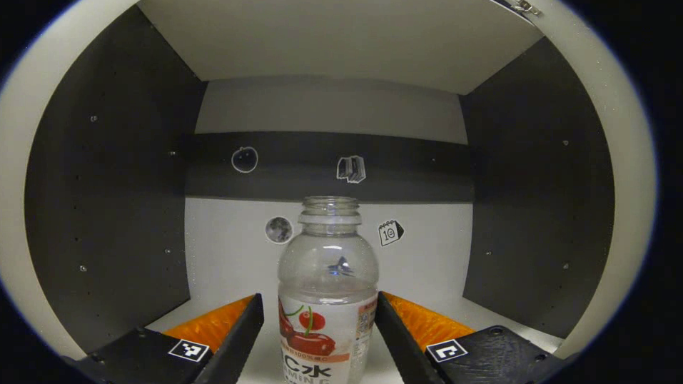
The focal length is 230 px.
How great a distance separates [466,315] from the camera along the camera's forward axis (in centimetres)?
28.1

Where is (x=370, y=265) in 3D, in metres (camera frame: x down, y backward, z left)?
(0.046, -0.122, -0.016)

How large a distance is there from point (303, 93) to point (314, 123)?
6.2cm

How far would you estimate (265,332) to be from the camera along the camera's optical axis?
0.246 metres

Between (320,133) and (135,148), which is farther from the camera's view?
(320,133)

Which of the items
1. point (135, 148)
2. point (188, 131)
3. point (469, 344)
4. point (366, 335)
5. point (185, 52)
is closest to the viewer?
point (469, 344)

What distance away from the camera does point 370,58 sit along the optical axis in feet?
0.935

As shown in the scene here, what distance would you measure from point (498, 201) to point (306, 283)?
320 millimetres

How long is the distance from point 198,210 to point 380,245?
276mm

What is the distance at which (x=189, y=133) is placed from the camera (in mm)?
291

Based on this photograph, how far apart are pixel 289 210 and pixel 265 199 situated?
0.038 metres

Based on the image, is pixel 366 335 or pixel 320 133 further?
pixel 320 133

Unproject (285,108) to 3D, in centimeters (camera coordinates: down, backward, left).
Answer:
(-14.1, -31.7, 8.1)

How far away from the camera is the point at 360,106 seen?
336 millimetres

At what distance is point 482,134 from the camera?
0.324m

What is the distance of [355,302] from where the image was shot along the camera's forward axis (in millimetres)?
107

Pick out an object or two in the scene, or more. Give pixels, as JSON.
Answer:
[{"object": "clear bottle", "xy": [327, 306]}]

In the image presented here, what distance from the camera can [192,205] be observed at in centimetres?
28.9
